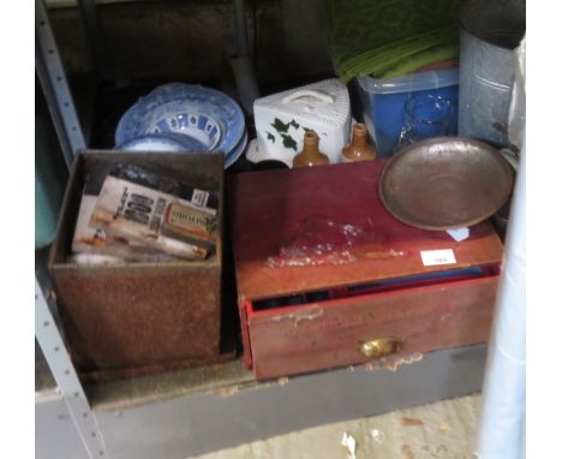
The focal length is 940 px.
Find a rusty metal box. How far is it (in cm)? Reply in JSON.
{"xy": [139, 288], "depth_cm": 153.5}
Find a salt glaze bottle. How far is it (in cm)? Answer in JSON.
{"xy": [358, 147], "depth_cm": 187.0}
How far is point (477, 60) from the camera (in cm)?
171.6
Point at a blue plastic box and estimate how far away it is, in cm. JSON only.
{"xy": [400, 111], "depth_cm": 190.9}
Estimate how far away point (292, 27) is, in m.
2.23
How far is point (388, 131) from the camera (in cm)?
192.9
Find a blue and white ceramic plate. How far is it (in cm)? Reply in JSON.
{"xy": [185, 117], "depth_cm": 195.5}
